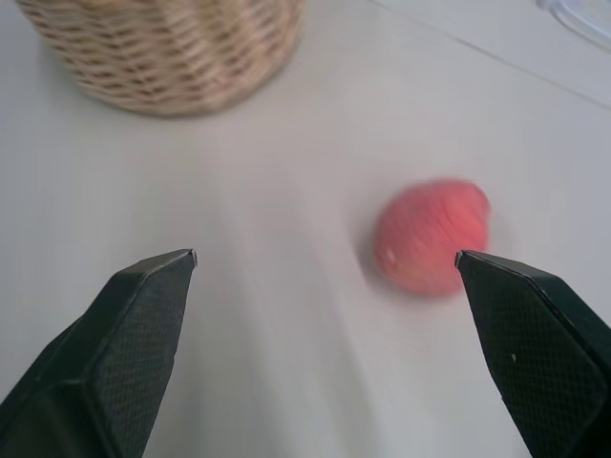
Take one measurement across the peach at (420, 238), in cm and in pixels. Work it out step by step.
True span ≈ 5.6 cm
Edges: (371, 238), (489, 238)
Apparent span = 489 − 371 = 118 px
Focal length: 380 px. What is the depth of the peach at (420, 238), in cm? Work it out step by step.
Distance = focal length × true span ÷ apparent span = 380 × 5.6 ÷ 118 = 18.0 cm
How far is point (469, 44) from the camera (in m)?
0.307
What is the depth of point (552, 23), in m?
0.311
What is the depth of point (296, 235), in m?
0.230
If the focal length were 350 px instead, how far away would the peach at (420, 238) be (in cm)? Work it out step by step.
Distance = focal length × true span ÷ apparent span = 350 × 5.6 ÷ 118 = 16.6 cm
